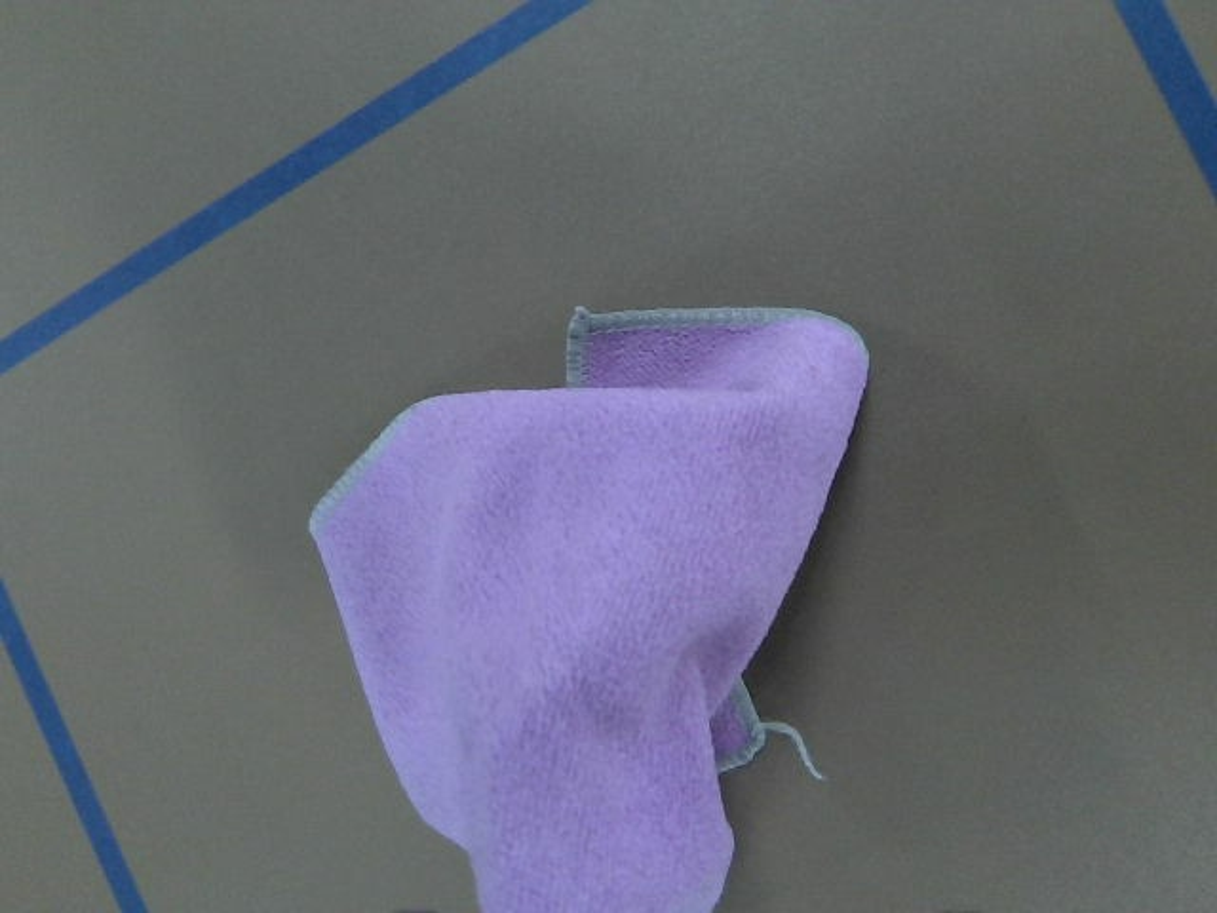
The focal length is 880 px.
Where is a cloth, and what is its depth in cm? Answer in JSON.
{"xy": [560, 565], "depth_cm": 18.8}
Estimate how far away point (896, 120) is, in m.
0.232
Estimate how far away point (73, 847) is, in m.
0.299
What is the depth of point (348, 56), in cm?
26.3
